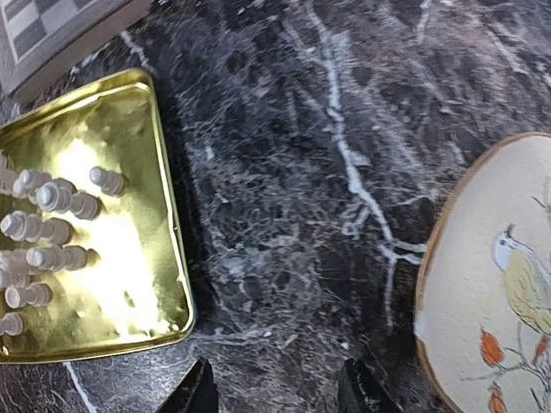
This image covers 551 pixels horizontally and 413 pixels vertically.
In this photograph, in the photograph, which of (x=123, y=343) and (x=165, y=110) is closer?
(x=123, y=343)

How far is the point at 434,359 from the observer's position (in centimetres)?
15.5

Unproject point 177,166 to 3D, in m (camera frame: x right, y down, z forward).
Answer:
(-0.060, -0.024, 0.203)

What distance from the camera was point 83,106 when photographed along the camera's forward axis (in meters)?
0.21

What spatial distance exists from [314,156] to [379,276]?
0.262 ft

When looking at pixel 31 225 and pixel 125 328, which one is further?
pixel 125 328

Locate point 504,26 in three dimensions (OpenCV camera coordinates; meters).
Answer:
(0.195, -0.152, 0.219)

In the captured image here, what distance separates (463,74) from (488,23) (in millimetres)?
71

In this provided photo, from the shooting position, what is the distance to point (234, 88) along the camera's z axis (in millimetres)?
212

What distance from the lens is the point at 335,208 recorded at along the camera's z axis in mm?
196

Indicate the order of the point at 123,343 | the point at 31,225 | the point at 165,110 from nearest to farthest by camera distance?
the point at 31,225
the point at 123,343
the point at 165,110

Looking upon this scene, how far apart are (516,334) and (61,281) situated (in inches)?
11.50

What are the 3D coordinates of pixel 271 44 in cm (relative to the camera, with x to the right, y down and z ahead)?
(-0.3, -11.1, 21.7)

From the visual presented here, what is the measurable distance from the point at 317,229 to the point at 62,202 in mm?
144

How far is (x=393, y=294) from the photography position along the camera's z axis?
7.31 inches

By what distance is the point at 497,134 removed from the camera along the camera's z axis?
0.661 feet

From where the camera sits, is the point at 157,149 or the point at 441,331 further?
the point at 157,149

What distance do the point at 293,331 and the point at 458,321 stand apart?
94 millimetres

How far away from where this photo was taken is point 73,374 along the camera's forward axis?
180 mm

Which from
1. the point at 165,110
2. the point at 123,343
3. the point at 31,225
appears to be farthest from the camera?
the point at 165,110

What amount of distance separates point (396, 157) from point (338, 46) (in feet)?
0.29

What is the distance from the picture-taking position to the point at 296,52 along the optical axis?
216 millimetres

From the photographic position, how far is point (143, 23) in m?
0.23
